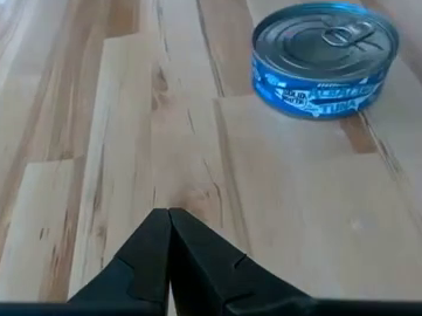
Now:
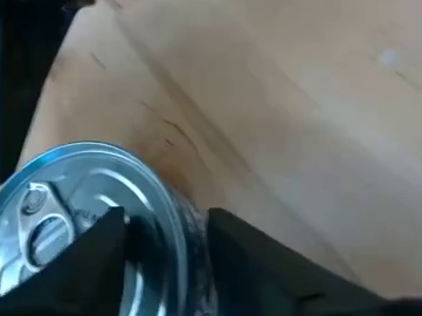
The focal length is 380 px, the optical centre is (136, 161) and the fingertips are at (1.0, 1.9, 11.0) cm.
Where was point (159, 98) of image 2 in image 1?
[215, 164]
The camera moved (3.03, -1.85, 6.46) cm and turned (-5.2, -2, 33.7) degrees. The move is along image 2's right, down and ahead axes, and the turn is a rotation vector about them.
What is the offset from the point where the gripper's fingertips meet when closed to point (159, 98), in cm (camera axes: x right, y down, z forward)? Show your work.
In image 1: (215, 164)
Lens distortion: small
Without the rotation = (215, 164) rotated by (5.2, 2, -33.7) degrees = (207, 82)
Parallax in x = 207 − 159 = 48 px
Pixels from centre = 207 − 136 = 71 px
Depth = (focal length × move right − pixels from centre × move ahead) ÷ parallax = (380 × 3.03 − 71 × 6.46) ÷ 48 = (1151.4 − 458.66) ÷ 48 = 692.74 ÷ 48 = 14.4 cm
Right of the camera = (x − centre x) × depth ÷ focal length = (159 − 136) × 14.4 ÷ 380 = 0.9 cm
Down from the camera = (y − centre y) × depth ÷ focal length = (98 − 161) × 14.4 ÷ 380 = -2.4 cm
From the fingertips = (right, down, depth) − fingertips = (0.9, -2.4, 14.4) − (1.0, 1.9, 11.0) = (-0.1, -4.3, 3.4) cm
Would the fingertips close on that exact spot? no
